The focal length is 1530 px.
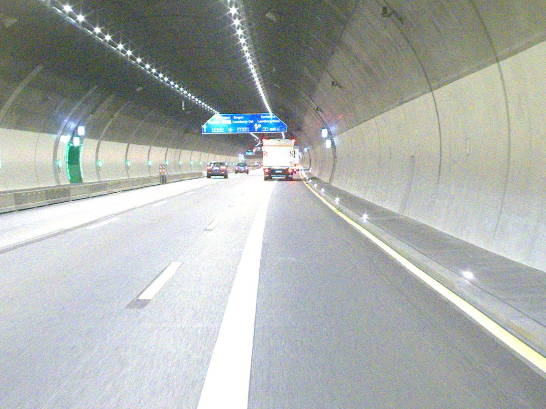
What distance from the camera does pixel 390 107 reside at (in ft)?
165

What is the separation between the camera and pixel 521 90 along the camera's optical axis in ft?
77.1

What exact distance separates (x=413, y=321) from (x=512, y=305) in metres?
1.35

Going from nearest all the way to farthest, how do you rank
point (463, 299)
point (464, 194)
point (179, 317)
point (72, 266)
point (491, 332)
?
point (491, 332) < point (179, 317) < point (463, 299) < point (72, 266) < point (464, 194)

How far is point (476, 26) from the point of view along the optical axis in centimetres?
2578

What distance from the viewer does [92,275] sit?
19.9 m

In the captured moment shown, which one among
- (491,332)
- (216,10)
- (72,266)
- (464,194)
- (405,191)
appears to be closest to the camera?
(491,332)

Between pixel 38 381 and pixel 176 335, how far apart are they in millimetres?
2770

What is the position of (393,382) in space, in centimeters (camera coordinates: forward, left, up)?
(1084, -85, -125)

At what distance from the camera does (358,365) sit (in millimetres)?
11512

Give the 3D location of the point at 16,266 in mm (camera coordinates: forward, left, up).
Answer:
(21550, 3615, -876)

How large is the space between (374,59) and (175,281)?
28.6 metres

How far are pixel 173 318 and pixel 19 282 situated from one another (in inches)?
182

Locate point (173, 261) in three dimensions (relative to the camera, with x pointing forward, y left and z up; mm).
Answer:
(23038, 1503, -860)

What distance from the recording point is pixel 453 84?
31833 millimetres

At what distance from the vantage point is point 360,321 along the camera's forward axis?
48.2ft

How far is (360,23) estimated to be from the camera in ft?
137

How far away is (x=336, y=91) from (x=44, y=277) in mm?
56275

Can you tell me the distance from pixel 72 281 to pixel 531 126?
309 inches

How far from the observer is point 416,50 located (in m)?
35.6

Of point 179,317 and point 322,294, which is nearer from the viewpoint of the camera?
point 179,317

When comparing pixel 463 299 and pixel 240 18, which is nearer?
pixel 463 299

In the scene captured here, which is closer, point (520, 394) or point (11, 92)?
point (520, 394)
